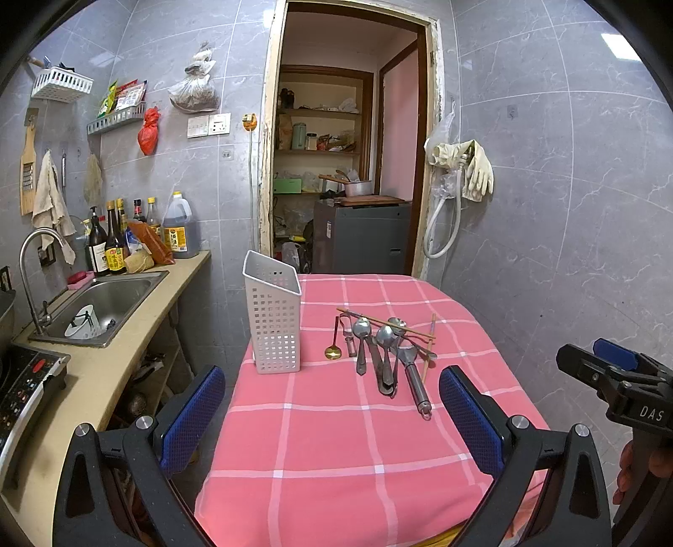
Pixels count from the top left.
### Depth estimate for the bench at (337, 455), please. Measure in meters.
0.248

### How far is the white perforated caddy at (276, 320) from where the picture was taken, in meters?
0.352

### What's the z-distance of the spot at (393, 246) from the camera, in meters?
1.535

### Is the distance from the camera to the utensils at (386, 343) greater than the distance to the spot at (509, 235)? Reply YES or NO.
NO

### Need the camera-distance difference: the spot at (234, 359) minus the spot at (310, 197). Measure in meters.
-0.969

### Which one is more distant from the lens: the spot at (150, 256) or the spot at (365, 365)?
spot at (150, 256)

